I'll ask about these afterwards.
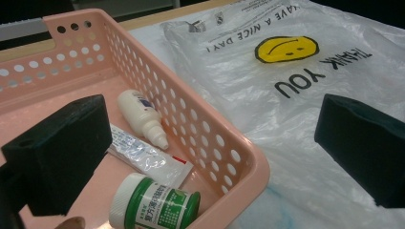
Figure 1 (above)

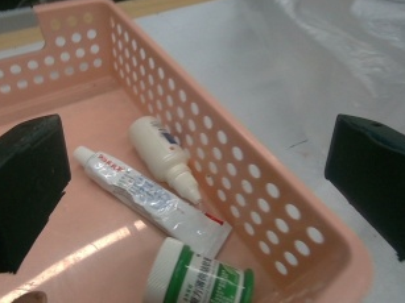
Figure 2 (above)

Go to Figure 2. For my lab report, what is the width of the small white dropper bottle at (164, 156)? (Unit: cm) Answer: 3.0 cm
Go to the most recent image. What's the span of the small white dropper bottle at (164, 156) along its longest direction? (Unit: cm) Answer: 8.1 cm
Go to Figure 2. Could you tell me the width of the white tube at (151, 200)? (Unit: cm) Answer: 2.5 cm
